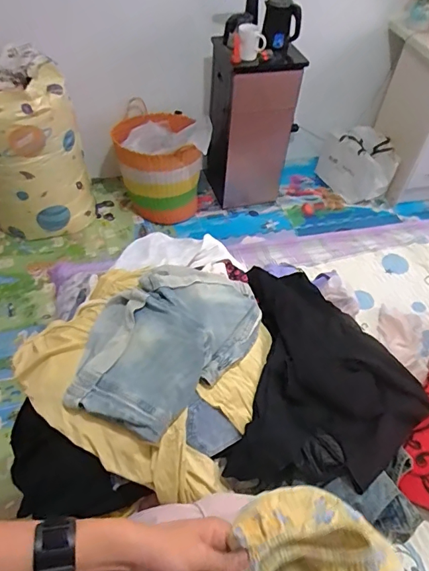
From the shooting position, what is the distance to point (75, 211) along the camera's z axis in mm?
1985

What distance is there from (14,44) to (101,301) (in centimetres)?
126.0

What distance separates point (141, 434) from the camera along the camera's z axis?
763 millimetres

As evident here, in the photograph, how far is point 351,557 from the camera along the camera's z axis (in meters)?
0.368

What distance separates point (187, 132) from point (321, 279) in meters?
1.047

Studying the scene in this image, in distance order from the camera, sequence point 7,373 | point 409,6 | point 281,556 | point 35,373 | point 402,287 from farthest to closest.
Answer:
point 409,6, point 7,373, point 402,287, point 35,373, point 281,556

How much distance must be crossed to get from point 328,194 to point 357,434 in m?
1.636

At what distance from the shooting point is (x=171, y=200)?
2.029 metres

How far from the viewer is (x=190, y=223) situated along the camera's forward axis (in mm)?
2079

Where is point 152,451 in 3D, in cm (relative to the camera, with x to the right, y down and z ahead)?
(-11.1, 29.9, 78.4)

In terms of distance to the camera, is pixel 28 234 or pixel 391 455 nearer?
pixel 391 455

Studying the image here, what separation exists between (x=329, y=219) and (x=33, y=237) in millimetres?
1381

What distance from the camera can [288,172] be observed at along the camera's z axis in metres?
2.334

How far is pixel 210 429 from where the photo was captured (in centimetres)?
81.7

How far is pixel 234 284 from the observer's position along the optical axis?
3.312ft

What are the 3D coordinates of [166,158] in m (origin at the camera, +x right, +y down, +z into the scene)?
(-0.197, -0.520, 1.867)

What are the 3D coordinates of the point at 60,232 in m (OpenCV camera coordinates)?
(-0.684, -0.233, 2.003)

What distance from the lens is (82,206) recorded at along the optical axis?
6.555ft

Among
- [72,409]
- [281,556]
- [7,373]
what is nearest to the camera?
[281,556]

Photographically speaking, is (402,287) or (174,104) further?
(174,104)

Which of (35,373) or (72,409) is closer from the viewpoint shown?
(72,409)

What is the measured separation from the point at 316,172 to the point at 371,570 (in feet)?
7.048

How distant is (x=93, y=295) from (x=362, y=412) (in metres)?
0.630
